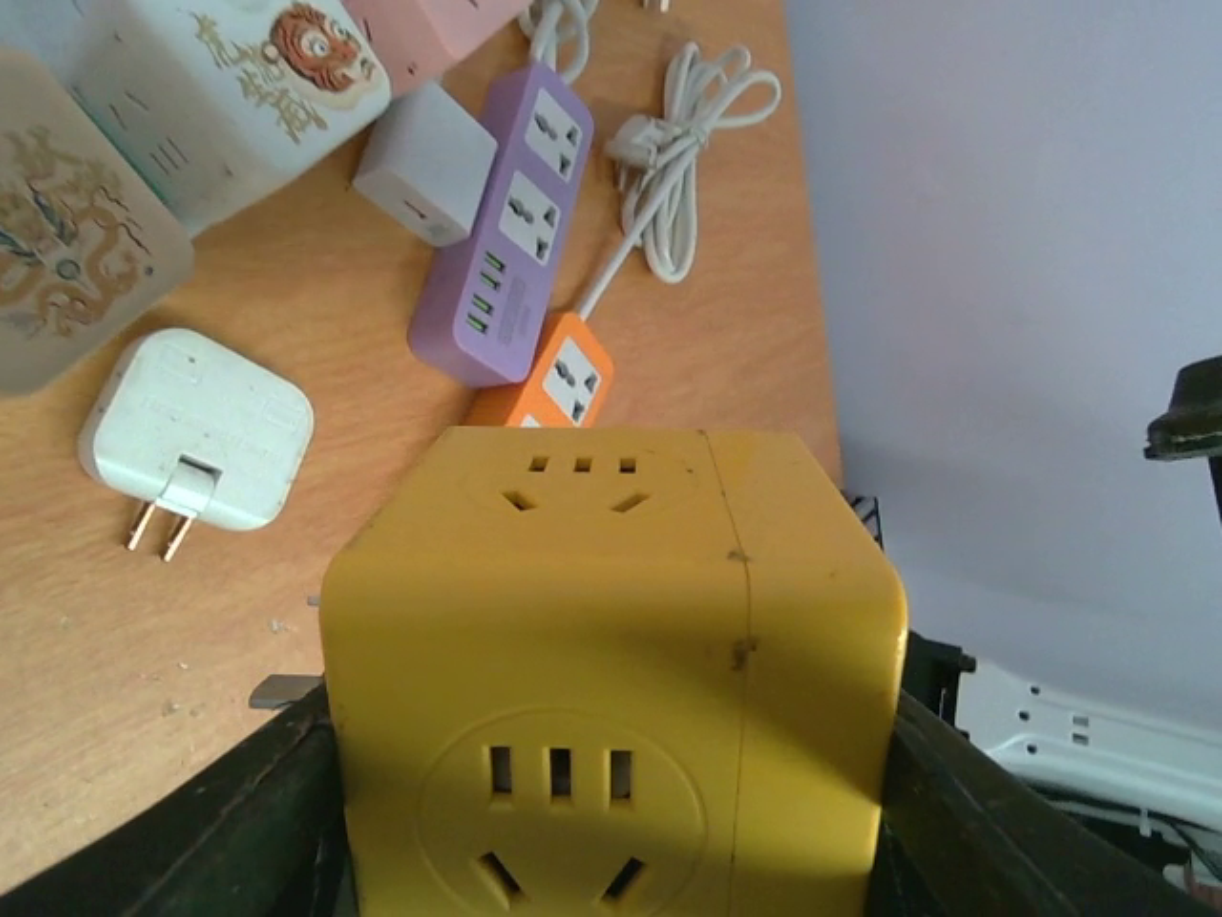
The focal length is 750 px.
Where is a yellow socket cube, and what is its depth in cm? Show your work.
Location: (611, 650)
Edge pixels: (325, 672), (900, 672)
Size in the image = 900 - 325 = 575 px
Real size ≈ 5.6 cm
Distance = focal length * real size / size in the image = 750 * 5.6 / 575 = 7.3 cm
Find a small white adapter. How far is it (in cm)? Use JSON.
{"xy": [424, 161], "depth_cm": 30.8}
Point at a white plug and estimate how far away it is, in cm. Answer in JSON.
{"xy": [197, 430], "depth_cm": 24.7}
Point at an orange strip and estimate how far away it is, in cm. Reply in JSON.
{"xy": [564, 373], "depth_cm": 37.1}
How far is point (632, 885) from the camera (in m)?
0.078
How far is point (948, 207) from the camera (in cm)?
66.1
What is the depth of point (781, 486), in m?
0.096
